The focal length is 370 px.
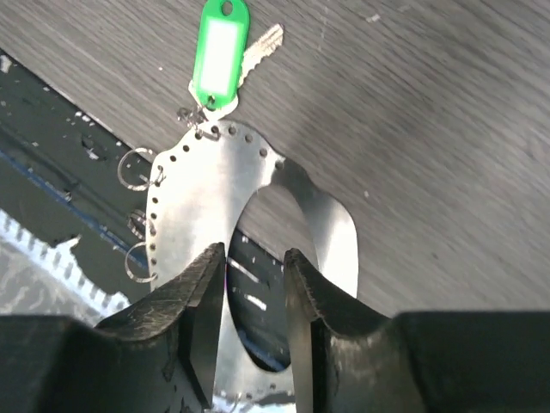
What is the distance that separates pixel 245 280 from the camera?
21.1 cm

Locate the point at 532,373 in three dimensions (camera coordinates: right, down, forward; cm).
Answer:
(2.2, 1.4, 3.2)

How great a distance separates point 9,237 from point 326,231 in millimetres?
227

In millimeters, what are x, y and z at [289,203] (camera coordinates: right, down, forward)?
(7, -1, 186)

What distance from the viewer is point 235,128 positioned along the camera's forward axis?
0.179 m

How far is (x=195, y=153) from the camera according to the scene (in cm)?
18.9

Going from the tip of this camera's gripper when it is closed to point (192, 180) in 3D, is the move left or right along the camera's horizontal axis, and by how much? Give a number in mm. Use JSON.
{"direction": "left", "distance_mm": 34}

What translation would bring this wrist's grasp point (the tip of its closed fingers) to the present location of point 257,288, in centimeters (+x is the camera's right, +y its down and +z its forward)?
(-0.1, 2.7, 6.2)

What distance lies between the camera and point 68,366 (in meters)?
0.033

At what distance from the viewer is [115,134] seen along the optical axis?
201mm

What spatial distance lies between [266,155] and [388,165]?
0.183 ft

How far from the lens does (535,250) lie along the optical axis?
0.161 m

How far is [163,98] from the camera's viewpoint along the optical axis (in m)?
0.185

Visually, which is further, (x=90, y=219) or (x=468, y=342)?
(x=90, y=219)

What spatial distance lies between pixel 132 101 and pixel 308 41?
0.095 metres

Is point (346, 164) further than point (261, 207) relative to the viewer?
No

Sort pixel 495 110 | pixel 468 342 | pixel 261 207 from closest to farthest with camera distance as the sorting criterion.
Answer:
pixel 468 342 → pixel 495 110 → pixel 261 207

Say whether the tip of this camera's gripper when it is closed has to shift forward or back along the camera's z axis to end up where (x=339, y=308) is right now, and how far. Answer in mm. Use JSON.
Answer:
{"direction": "back", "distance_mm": 64}

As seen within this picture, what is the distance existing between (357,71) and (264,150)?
2.14 inches

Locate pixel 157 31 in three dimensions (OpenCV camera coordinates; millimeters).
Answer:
(-55, -82, 173)

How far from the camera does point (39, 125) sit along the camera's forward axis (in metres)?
0.214

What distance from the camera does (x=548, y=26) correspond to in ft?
0.434

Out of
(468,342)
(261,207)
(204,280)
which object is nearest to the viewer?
(468,342)

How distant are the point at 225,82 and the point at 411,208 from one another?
0.333ft

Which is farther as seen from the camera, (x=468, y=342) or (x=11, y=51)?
(x=11, y=51)

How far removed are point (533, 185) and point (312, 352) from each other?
0.441ft

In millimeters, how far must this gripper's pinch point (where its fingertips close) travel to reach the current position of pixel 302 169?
52
